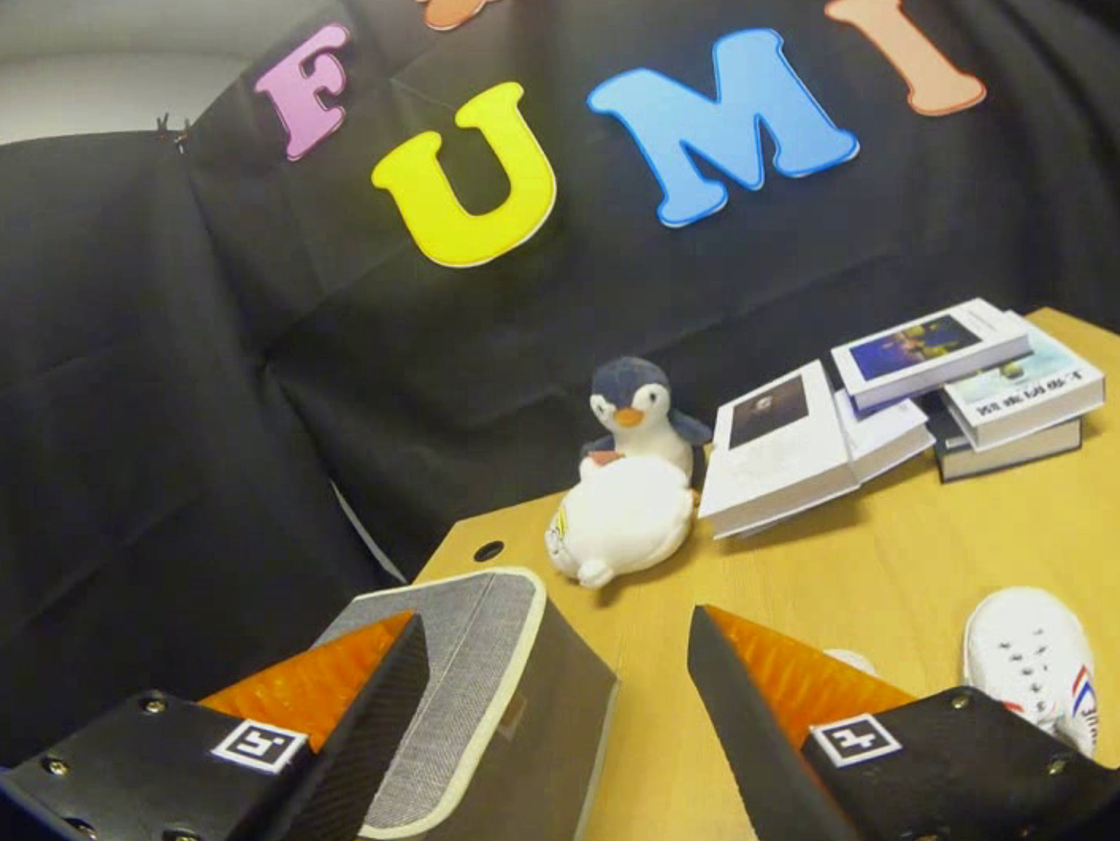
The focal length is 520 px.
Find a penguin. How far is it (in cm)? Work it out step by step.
Pixel: (652, 429)
Opposite edges: (593, 413), (705, 426)
Size in pixels = √((705 − 593)² + (426 − 413)²) = 113 px
True size ≈ 14.8 cm
Depth = focal length × true size / size in pixels = 520 × 14.8 / 113 = 68.1 cm
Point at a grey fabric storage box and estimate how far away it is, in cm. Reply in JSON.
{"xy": [484, 797], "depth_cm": 21.2}
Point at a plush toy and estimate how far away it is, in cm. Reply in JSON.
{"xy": [617, 527], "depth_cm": 54.9}
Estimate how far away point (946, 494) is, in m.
0.42
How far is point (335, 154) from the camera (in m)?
0.84
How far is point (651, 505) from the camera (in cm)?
55.2
